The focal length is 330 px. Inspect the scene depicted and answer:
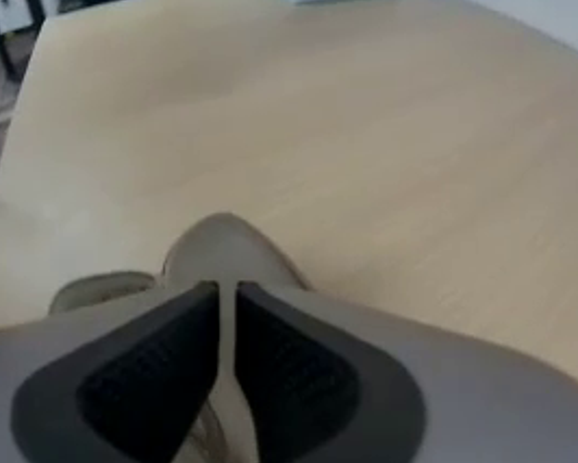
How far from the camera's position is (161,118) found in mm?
337

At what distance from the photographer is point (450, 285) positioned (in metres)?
0.24

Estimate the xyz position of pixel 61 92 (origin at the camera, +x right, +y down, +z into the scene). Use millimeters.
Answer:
(-319, -179, 361)

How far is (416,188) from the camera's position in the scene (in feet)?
0.97

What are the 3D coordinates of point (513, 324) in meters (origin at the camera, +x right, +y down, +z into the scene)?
(0.159, 0.074, 0.226)

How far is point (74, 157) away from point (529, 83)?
0.62 meters

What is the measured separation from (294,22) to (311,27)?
0.122ft

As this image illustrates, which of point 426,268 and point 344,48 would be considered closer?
point 426,268

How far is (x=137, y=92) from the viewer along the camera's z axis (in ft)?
1.20

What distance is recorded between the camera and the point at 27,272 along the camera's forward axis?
219 mm

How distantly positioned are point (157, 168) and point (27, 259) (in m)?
0.14

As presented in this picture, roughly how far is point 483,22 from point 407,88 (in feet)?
1.30

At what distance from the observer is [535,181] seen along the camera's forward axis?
30.5 centimetres

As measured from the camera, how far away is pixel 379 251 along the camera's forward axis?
0.26 meters

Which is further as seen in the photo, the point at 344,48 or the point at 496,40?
the point at 496,40

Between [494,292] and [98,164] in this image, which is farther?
[98,164]

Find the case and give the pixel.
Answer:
[216, 246]

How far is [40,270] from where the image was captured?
222 millimetres
